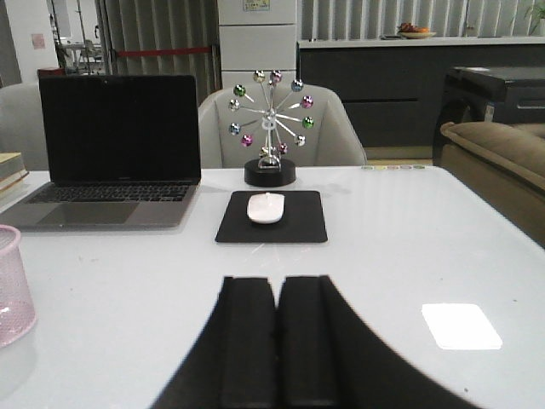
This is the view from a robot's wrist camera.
which one is more distant point (535, 164) or point (196, 325)
A) point (535, 164)
B) point (196, 325)

A

which one is more distant point (496, 94) or point (134, 115)
A) point (134, 115)
B) point (496, 94)

B

I'm trying to tell which is farther from the camera, point (321, 221) or point (326, 132).
A) point (321, 221)
B) point (326, 132)

B

distance camera point (509, 150)
A) 0.621 m
B) 1.314 m

B

